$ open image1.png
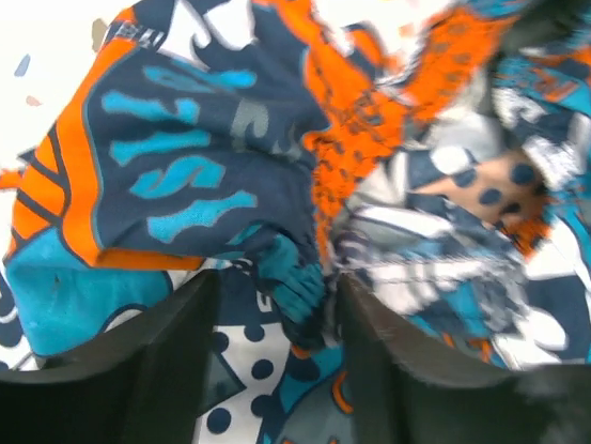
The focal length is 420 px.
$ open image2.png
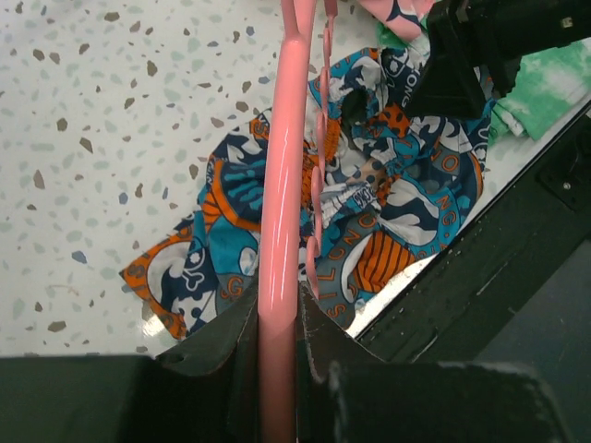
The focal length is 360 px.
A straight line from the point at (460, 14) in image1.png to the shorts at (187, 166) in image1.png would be 5 inches long.
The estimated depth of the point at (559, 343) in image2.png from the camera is 17 inches.
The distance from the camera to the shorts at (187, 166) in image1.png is 6 inches.
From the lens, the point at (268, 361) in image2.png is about 4 inches away.
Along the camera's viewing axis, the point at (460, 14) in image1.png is 7 inches out.
